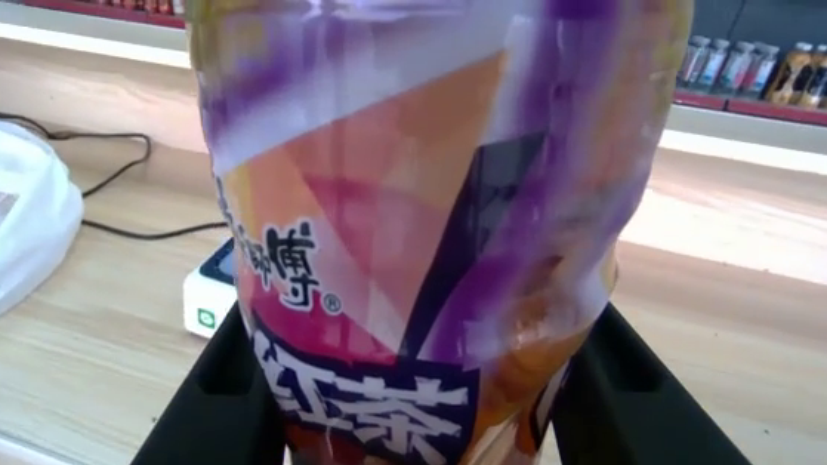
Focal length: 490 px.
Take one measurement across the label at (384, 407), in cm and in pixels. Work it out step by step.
Real size ≈ 3.4 cm
Opposite edges: (266, 378), (473, 429)
Apparent size = √((473 − 266)² + (429 − 378)²) = 213 px
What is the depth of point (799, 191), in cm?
53.3
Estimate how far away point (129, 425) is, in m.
0.336
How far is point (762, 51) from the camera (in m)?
1.569
